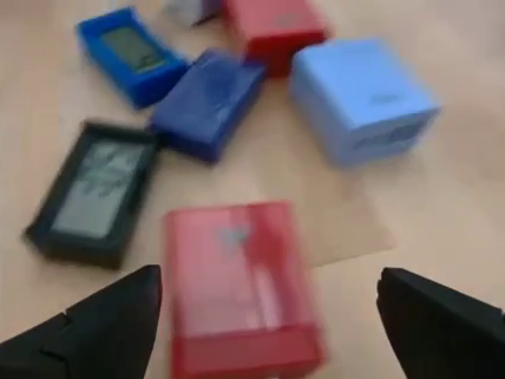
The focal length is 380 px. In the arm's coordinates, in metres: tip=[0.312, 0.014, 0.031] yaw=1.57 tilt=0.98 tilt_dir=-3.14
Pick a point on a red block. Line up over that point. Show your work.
Red block: at (246, 338)
Going straight down, the gripper lands at: (264, 299)
Gap right in the picture ≈ -0.006 m
Gap up in the picture ≈ -0.012 m
Picture right, in the arm's axes = (cos(yaw), sin(yaw)) = (cos(1.57), sin(1.57)) = (0.001, 1.000)
Picture up, in the arm's axes = (-sin(yaw), cos(yaw)) = (-1.000, 0.001)
Move = gap right · picture right + gap up · picture up = -0.006 · (0.001, 1.000) + (-0.012) · (-1.000, 0.001) = (0.012, -0.006) m
New position = tip + move = (0.312, 0.014) + (0.012, -0.006) = (0.324, 0.008) m
Length of the move = √(0.012² + (-0.006)²) = 0.013 m
Lined up before moving (within 0.02 m)? 0.013 < 0.02, so yes
